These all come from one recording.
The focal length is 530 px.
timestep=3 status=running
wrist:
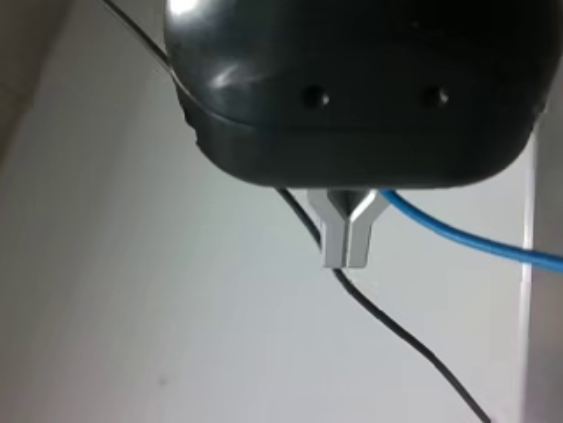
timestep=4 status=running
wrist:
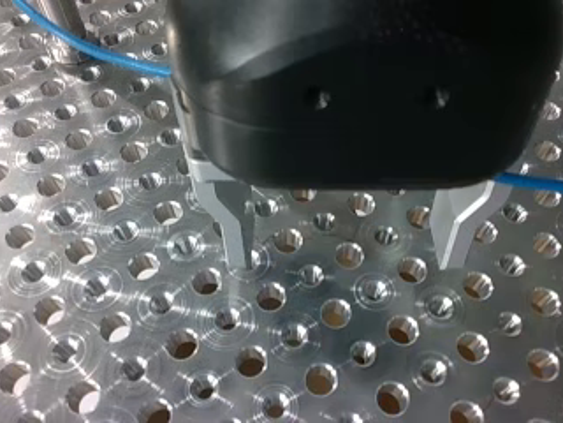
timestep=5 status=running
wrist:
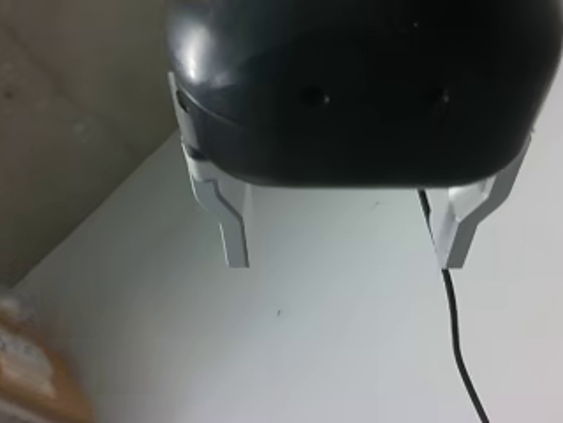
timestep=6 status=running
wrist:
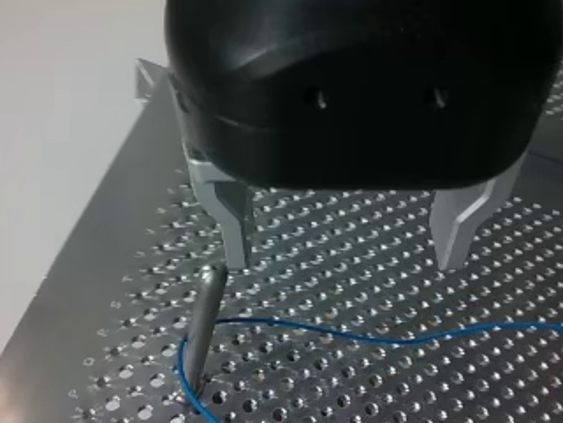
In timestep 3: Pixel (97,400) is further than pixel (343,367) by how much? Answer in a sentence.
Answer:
From the camera, pixel (97,400) is more distant than pixel (343,367) by 0.29 metres.
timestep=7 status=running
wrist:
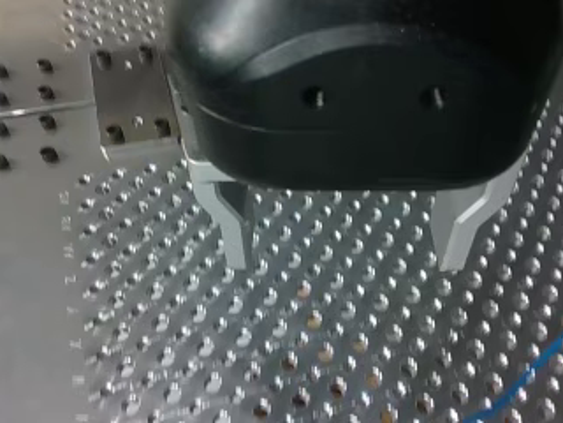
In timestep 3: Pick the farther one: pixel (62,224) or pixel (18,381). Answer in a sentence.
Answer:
Comparing how far pixel (62,224) and pixel (18,381) are from the camera, the farther is pixel (62,224).
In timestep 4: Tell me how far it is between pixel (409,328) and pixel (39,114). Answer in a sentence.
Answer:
The distance of pixel (409,328) from pixel (39,114) is about 0.15 metres.
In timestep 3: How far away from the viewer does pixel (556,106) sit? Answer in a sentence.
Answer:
Judging by eye, pixel (556,106) is 0.30 metres from the camera.
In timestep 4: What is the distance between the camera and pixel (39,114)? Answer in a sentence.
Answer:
Looking through the camera, pixel (39,114) is about 0.20 metres away.
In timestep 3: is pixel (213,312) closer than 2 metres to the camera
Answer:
yes
